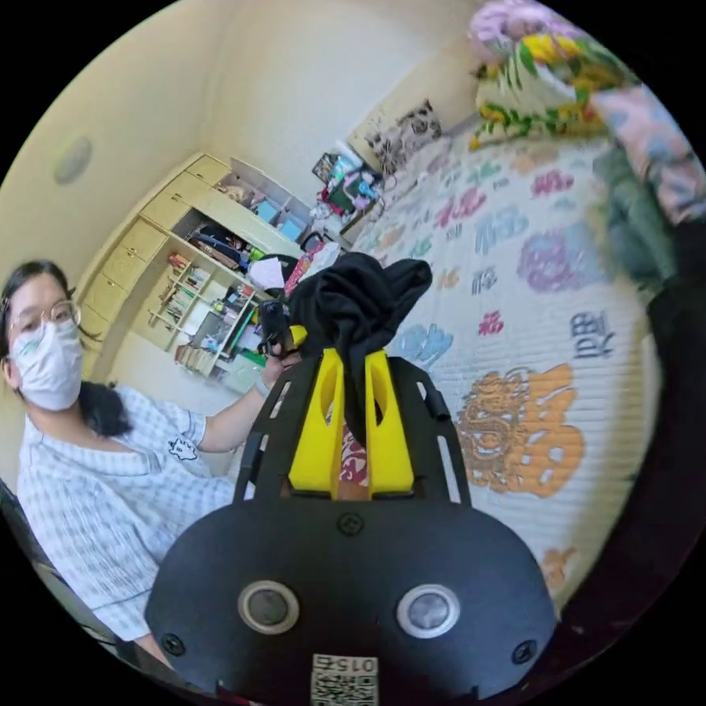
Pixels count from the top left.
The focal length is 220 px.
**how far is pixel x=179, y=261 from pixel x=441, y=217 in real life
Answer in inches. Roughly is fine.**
About 116 in

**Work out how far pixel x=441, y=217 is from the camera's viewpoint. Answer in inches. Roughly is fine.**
About 23 in

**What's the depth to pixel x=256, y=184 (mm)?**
About 2171 mm

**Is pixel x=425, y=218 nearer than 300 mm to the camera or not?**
Nope

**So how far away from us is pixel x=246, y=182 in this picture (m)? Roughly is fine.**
About 2.17 m

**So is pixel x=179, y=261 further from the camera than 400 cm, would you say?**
Nope

